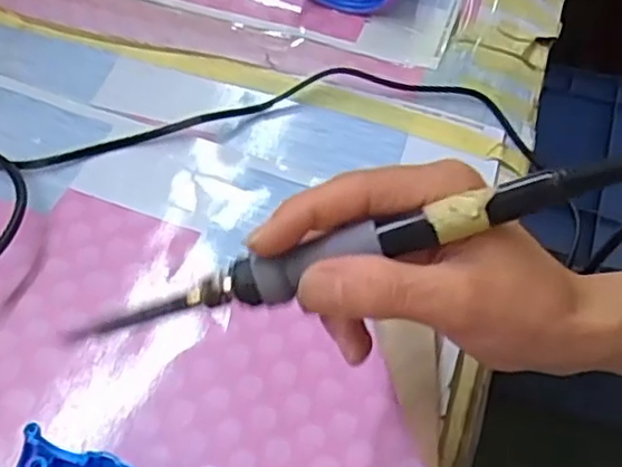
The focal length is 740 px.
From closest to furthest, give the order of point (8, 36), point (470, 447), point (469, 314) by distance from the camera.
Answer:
point (469, 314) < point (470, 447) < point (8, 36)

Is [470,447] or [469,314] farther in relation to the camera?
[470,447]

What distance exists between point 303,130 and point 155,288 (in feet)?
0.417

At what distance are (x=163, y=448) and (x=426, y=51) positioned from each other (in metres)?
0.289

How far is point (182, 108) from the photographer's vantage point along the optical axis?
442mm

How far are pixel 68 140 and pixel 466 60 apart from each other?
0.249 m

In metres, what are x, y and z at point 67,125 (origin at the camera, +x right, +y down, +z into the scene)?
(-0.142, -0.064, 0.437)

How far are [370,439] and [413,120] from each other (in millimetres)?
193

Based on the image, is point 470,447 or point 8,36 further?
point 8,36

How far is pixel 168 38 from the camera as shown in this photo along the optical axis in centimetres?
47.6

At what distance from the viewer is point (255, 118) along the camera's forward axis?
17.08 inches

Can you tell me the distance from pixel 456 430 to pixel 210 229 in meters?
0.163

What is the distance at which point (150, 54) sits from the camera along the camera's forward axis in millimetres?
469

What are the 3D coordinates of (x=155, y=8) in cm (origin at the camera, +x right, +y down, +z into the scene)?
(-10.4, -15.2, 49.8)

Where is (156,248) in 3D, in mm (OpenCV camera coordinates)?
(-80, 8, 390)

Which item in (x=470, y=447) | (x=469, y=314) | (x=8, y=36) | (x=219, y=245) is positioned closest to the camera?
(x=469, y=314)

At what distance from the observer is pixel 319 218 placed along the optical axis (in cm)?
25.3

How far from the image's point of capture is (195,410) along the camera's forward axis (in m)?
0.342

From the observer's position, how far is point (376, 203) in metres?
0.257

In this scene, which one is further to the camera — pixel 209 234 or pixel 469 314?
pixel 209 234

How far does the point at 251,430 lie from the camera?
33.7 cm

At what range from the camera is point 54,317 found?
0.369 meters

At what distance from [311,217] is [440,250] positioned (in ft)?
0.157
